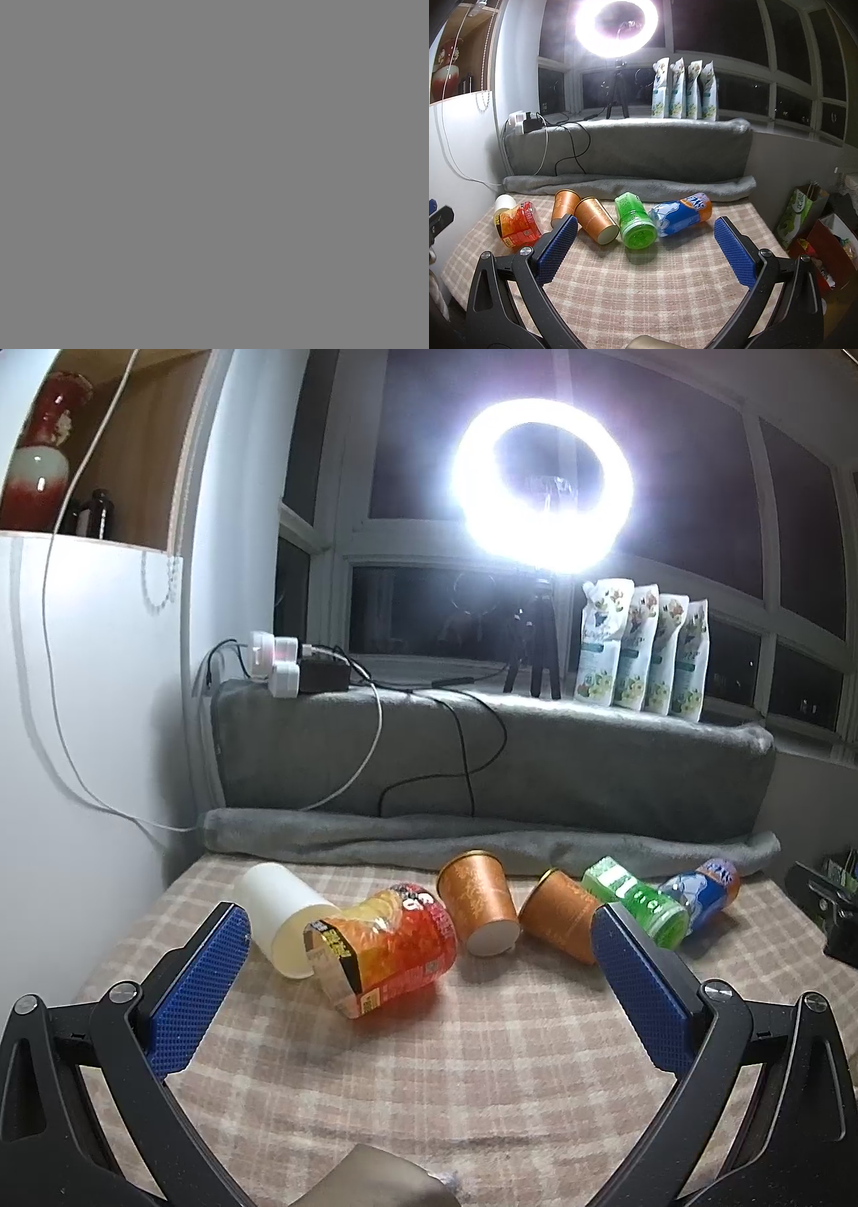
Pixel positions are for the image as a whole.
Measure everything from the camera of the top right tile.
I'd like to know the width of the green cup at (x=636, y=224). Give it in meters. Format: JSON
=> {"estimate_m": 0.057}
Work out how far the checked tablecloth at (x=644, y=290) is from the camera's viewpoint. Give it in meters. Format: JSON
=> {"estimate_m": 0.201}
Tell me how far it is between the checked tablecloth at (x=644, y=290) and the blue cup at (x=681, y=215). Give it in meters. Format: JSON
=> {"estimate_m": 0.151}
